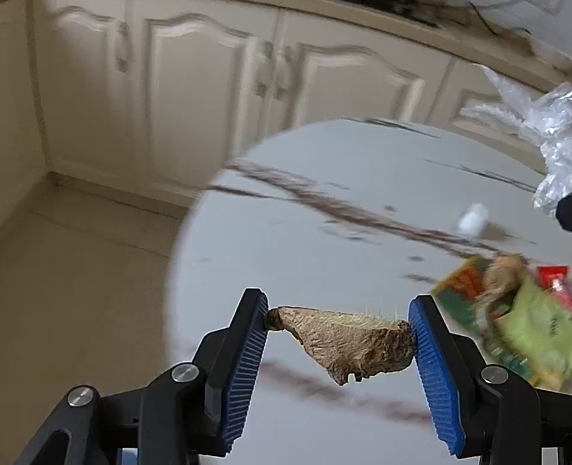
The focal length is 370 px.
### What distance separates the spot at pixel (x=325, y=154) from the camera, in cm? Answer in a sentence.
The estimated depth of the spot at pixel (x=325, y=154) from the camera is 39.0cm.

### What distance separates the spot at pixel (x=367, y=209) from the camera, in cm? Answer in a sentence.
The estimated depth of the spot at pixel (x=367, y=209) from the camera is 33.5cm.

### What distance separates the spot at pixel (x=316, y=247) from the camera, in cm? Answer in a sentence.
The estimated depth of the spot at pixel (x=316, y=247) from the camera is 29.0cm.

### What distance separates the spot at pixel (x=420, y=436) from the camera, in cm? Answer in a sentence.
The estimated depth of the spot at pixel (x=420, y=436) from the camera is 19.0cm.

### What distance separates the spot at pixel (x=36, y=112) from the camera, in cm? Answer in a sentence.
The estimated depth of the spot at pixel (x=36, y=112) from the camera is 98.2cm.

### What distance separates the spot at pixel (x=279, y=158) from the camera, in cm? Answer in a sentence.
The estimated depth of the spot at pixel (x=279, y=158) from the camera is 36.8cm.

